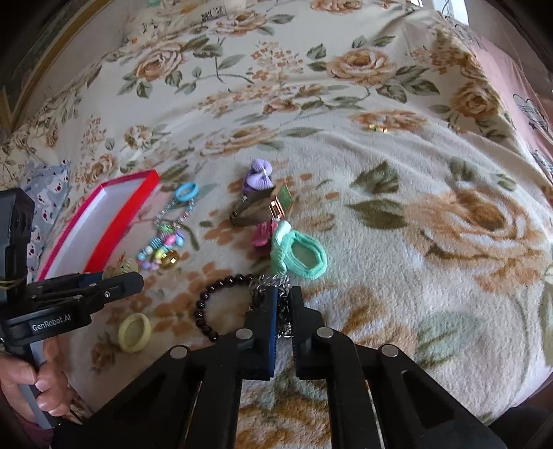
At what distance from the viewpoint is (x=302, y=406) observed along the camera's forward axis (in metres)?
0.087

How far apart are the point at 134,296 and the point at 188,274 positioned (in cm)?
6.6

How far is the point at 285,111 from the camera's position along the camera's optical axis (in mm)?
402

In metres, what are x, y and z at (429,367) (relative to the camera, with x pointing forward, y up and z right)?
(0.082, -0.075, 0.085)

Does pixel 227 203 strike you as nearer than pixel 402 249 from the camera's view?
No

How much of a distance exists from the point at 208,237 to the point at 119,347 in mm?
140

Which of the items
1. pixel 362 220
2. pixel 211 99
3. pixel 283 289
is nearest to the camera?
pixel 283 289

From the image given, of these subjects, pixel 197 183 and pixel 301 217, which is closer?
pixel 301 217

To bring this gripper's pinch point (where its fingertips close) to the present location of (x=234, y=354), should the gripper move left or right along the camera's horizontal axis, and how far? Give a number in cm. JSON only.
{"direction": "left", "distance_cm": 1.8}

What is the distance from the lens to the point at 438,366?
0.081m

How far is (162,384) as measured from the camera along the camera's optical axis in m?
0.048

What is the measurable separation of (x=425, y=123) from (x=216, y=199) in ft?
1.230

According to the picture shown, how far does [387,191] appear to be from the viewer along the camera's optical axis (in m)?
0.184

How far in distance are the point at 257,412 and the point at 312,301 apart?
0.078m

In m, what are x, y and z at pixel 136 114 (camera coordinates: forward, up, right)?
(0.454, 0.370, -0.435)

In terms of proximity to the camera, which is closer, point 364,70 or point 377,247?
point 377,247

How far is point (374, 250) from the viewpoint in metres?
0.144

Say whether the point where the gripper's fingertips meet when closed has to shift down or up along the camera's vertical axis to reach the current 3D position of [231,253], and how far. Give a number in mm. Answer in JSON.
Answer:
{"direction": "up", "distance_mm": 22}

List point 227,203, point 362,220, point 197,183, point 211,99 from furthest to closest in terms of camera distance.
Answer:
point 211,99
point 197,183
point 227,203
point 362,220

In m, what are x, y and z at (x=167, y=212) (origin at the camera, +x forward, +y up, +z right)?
(0.259, 0.032, -0.153)

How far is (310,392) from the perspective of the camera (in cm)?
9.2

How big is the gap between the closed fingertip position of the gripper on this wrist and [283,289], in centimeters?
0.4

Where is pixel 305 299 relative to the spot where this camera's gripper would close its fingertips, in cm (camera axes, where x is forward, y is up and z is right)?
(0.3, -0.4, 1.5)

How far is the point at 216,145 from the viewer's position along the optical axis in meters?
0.351

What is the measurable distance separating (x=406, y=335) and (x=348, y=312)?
1.57 inches

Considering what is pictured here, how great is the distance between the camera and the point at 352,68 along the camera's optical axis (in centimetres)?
40.5

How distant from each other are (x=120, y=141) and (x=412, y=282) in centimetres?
76.6
